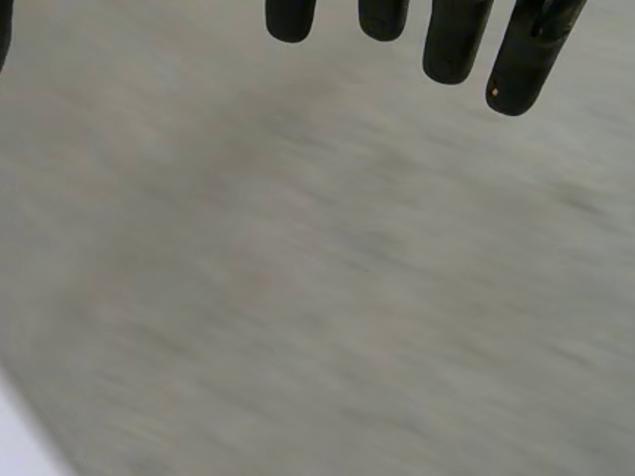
Say whether the point at [11, 130] sits closer to the lens than the point at [466, 345] does.
A. No B. Yes
A.

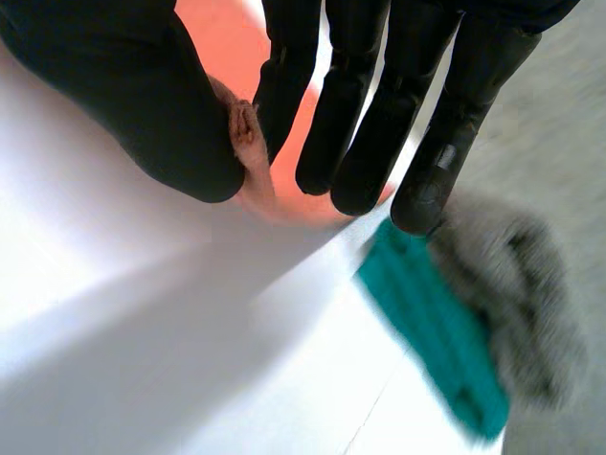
Say whether the point at [450, 408] sits closer to the lens than the point at [221, 432] does.
A. No B. Yes
A.

